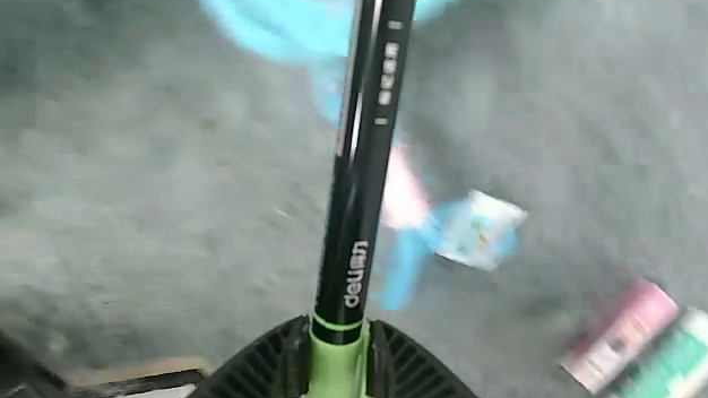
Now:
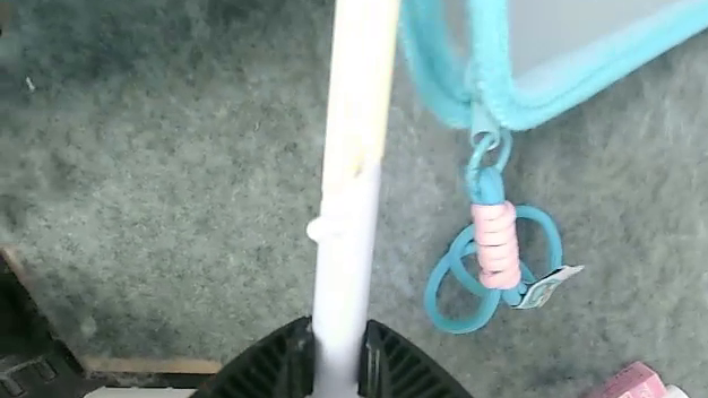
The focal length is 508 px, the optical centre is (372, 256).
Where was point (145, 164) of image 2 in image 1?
[68, 170]
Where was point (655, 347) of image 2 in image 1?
[654, 259]
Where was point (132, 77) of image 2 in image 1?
[34, 85]
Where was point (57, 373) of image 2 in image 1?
[41, 394]
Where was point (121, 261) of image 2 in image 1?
[74, 273]
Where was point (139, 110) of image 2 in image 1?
[49, 117]
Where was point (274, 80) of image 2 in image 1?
[175, 55]
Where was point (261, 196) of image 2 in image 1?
[193, 179]
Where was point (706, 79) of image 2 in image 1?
out of view
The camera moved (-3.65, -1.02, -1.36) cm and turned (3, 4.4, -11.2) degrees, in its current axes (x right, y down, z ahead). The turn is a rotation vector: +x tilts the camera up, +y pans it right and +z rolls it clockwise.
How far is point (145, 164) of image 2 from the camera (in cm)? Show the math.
In image 1: (68, 170)
Lens distortion: small
With the camera's turn undone = (68, 170) rotated by (-3, -4.4, 11.2) degrees = (38, 130)
Parallax in x = 38 - 145 = -107 px
Pixels from centre = 38 - 372 = -334 px
Depth = (focal length · move right - pixels from centre · move ahead) / parallax = (508 · (-3.65) - (-334) · (-1.36)) / (-107) = (-1854.2 - 454.24) / (-107) = -2308.44 / (-107) = 21.6 cm
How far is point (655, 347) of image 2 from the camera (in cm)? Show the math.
In image 1: (654, 259)
Lens distortion: small
With the camera's turn undone = (654, 259) rotated by (-3, -4.4, 11.2) degrees = (598, 334)
Parallax in x = 598 - 655 = -57 px
Pixels from centre = 598 - 372 = 226 px
Depth = (focal length · move right - pixels from centre · move ahead) / parallax = (508 · (-3.65) - 226 · (-1.36)) / (-57) = (-1854.2 - (-307.36)) / (-57) = -1546.84 / (-57) = 27.1 cm
